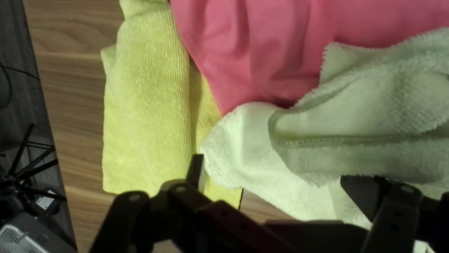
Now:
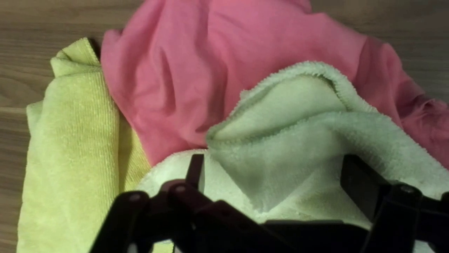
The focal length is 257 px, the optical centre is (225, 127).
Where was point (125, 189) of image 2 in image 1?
[196, 135]
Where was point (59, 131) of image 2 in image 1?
[134, 76]
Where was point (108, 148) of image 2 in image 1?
[180, 93]
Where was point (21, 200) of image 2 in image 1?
[102, 141]
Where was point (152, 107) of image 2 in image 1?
[223, 49]
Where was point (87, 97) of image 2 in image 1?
[158, 39]
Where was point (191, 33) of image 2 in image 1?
out of view
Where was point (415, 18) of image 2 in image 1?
out of view
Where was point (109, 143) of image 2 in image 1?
[181, 88]
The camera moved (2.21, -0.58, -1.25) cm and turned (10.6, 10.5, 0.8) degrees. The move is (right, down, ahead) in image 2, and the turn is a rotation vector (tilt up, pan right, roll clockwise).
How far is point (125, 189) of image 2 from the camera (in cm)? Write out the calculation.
In image 1: (196, 135)
Lens distortion: small
With the camera's turn undone = (196, 135) rotated by (-10.6, -10.5, -0.8) degrees = (146, 186)
Parallax in x = 146 - 125 = 21 px
Pixels from centre = 146 - 225 = -79 px
Depth = (focal length × move right - pixels from centre × move ahead) / parallax = (257 × 2.21 - (-79) × (-1.25)) / 21 = (567.97 - 98.75) / 21 = 469.22 / 21 = 22.3 cm
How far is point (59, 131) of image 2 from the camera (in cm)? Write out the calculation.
In image 1: (134, 76)
Lens distortion: small
With the camera's turn undone = (134, 76) rotated by (-10.6, -10.5, -0.8) degrees = (79, 124)
Parallax in x = 79 - 59 = 20 px
Pixels from centre = 79 - 225 = -146 px
Depth = (focal length × move right - pixels from centre × move ahead) / parallax = (257 × 2.21 - (-146) × (-1.25)) / 20 = (567.97 - 182.5) / 20 = 385.47 / 20 = 19.3 cm
